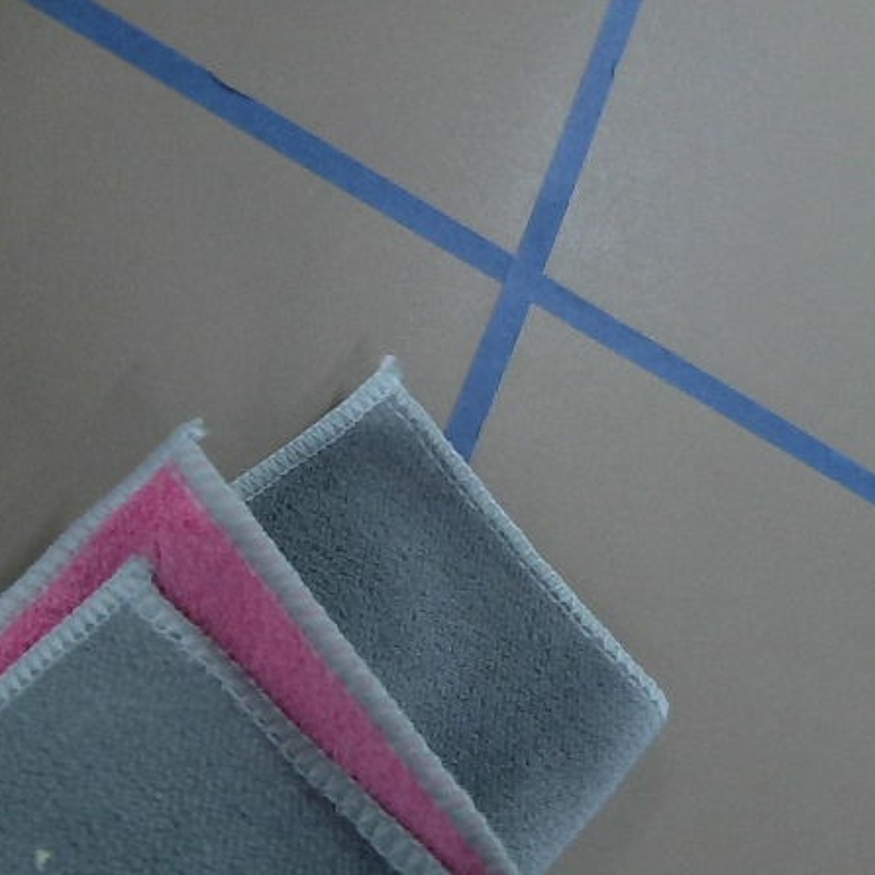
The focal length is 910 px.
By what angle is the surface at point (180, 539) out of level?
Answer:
38 deg.
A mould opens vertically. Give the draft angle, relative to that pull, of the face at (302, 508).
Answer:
88 deg.
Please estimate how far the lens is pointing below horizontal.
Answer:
66 deg.
